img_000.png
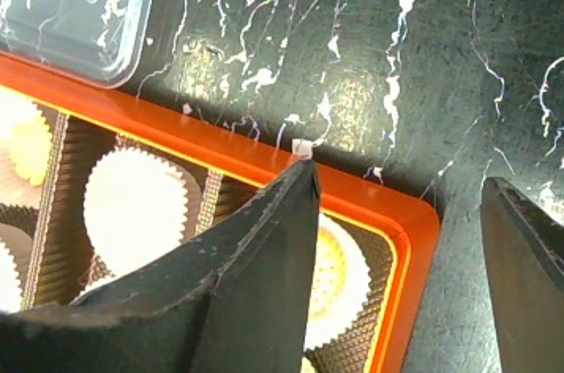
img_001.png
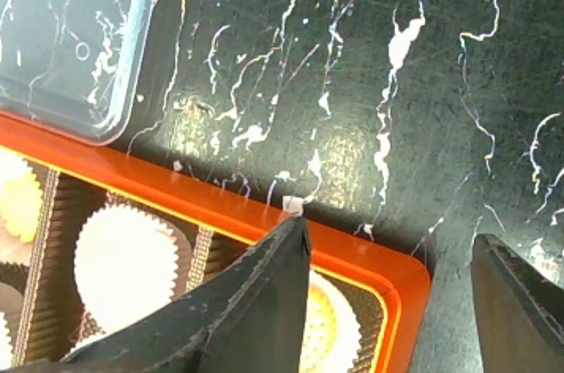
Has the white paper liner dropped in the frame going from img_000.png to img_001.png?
yes

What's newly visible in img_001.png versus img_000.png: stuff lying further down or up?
up

